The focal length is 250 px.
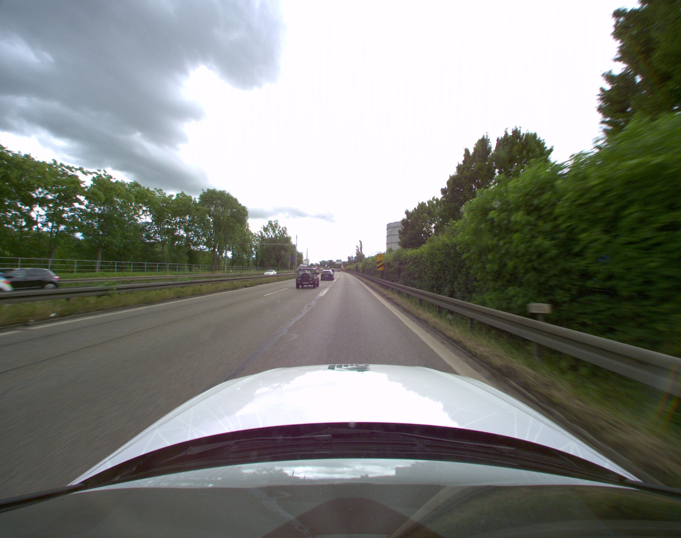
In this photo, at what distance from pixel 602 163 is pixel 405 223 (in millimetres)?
27501

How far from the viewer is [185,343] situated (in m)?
5.39

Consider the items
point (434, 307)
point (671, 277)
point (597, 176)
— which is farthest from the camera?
point (434, 307)

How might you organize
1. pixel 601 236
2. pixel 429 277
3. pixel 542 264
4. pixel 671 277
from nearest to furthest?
pixel 671 277
pixel 601 236
pixel 542 264
pixel 429 277

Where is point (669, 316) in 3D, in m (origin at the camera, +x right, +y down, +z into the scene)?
(3.26, 0.49, 2.57)

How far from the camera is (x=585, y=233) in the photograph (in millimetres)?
3377

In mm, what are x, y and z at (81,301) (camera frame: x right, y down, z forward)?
(-9510, 1202, 9193)

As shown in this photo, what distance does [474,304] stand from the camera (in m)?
6.43

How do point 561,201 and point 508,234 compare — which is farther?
point 508,234

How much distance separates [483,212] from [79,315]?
41.1 feet

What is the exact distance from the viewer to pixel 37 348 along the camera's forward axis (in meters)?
5.08

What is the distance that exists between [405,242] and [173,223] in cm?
3622

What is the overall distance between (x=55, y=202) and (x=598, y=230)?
136 feet

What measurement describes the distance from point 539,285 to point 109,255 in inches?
1972

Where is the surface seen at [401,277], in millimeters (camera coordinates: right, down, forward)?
(3504, 606, 15986)

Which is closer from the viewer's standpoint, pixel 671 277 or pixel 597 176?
pixel 671 277

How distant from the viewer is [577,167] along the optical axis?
369 centimetres

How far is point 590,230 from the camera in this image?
11.2ft

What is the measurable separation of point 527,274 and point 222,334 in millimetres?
6415

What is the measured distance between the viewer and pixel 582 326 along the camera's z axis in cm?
377

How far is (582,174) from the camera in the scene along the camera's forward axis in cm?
356

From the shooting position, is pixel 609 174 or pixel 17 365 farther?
pixel 17 365

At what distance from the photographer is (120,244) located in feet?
101
